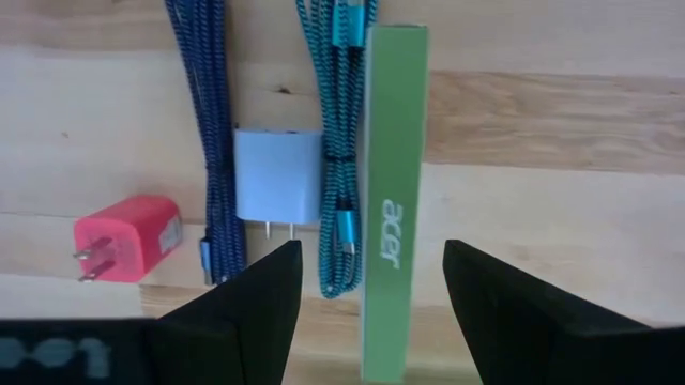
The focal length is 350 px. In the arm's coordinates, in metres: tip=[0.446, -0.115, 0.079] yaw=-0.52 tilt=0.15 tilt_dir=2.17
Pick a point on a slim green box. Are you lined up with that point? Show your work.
Slim green box: pixel (395, 193)
Where the gripper would land: (376, 255)
Offset right in the image ≈ 0.006 m
Offset up in the image ≈ 0.020 m
Image right, in the arm's axes = (cos(yaw), sin(yaw)) = (cos(-0.52), sin(-0.52)) = (0.868, -0.497)
Image up, in the arm's axes = (-sin(yaw), cos(yaw)) = (0.497, 0.868)
Move = offset right · image right + offset up · image up = 0.006 · (0.868, -0.497) + 0.020 · (0.497, 0.868) = (0.015, 0.014) m
Target = tip + move = (0.446, -0.115) + (0.015, 0.014) = (0.461, -0.101) m
Length of the move = √(0.015² + 0.014²) = 0.021 m
Lined up (within 0.02 m)? 0.021 ≥ 0.02, so no
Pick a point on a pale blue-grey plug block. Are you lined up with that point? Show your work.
Pale blue-grey plug block: pixel (276, 175)
Where the gripper would land: (376, 255)
Offset right in the image ≈ -0.050 m
Offset up in the image ≈ 0.012 m
Image right, in the arm's axes = (cos(yaw), sin(yaw)) = (cos(-0.52), sin(-0.52)) = (0.868, -0.497)
Image up, in the arm's axes = (-sin(yaw), cos(yaw)) = (0.497, 0.868)
Move = offset right · image right + offset up · image up = -0.050 · (0.868, -0.497) + 0.012 · (0.497, 0.868) = (-0.037, 0.035) m
Target = tip + move = (0.446, -0.115) + (-0.037, 0.035) = (0.409, -0.080) m
Length of the move = √((-0.037)² + 0.035²) = 0.051 m
Lined up (within 0.02 m)? 0.051 ≥ 0.02, so no
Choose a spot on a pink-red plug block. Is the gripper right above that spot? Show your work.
Pink-red plug block: pixel (126, 237)
Where the gripper would land: (376, 255)
Offset right in the image ≈ -0.123 m
Offset up in the image ≈ -0.017 m (measured parallel to the ground, though from here the point appears above the landing spot)
Image right, in the arm's axes = (cos(yaw), sin(yaw)) = (cos(-0.52), sin(-0.52)) = (0.868, -0.497)
Image up, in the arm's axes = (-sin(yaw), cos(yaw)) = (0.497, 0.868)
Move = offset right · image right + offset up · image up = -0.123 · (0.868, -0.497) + (-0.017) · (0.497, 0.868) = (-0.115, 0.046) m
Target = tip + move = (0.446, -0.115) + (-0.115, 0.046) = (0.331, -0.069) m
Length of the move = √((-0.115)² + 0.046²) = 0.124 m
Lined up (within 0.02 m)? 0.124 ≥ 0.02, so no
